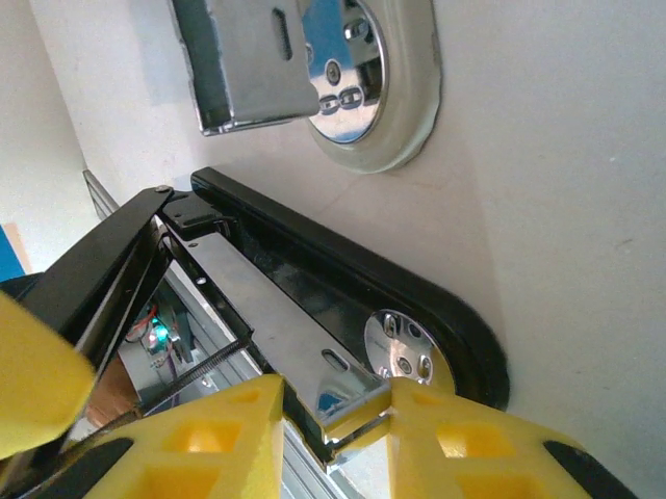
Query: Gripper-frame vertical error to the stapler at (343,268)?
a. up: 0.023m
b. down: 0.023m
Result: a. up: 0.023m
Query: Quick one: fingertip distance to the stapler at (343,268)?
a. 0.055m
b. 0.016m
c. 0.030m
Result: c. 0.030m
